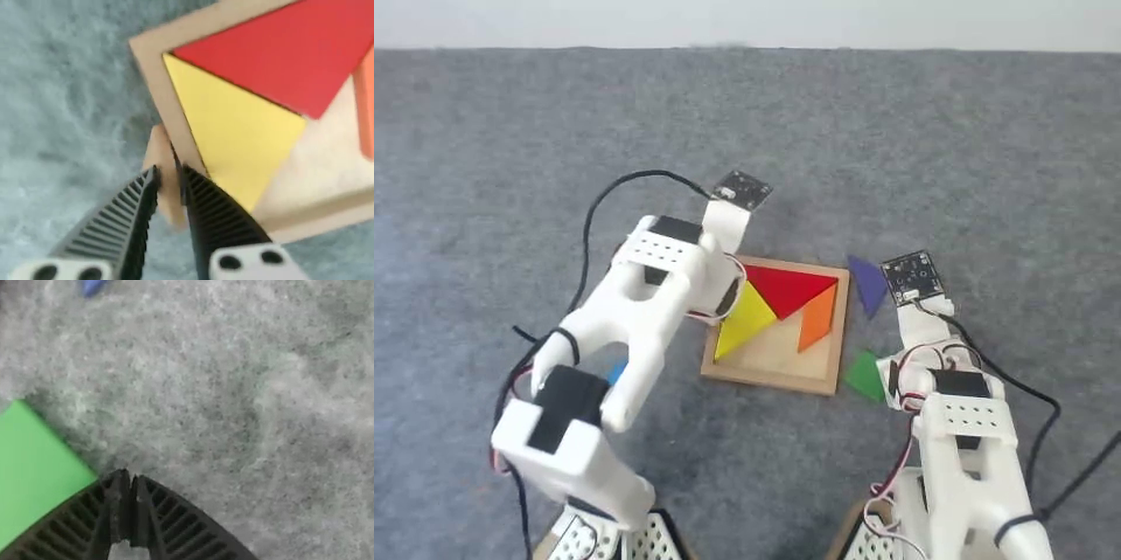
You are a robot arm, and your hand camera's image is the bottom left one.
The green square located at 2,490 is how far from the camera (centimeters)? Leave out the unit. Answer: 10.9
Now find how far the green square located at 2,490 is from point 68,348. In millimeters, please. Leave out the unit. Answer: 41
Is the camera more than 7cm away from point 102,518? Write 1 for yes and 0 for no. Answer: 1
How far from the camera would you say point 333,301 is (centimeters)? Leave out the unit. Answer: 13.4
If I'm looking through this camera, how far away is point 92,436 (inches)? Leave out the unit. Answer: 4.9
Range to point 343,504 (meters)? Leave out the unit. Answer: 0.139
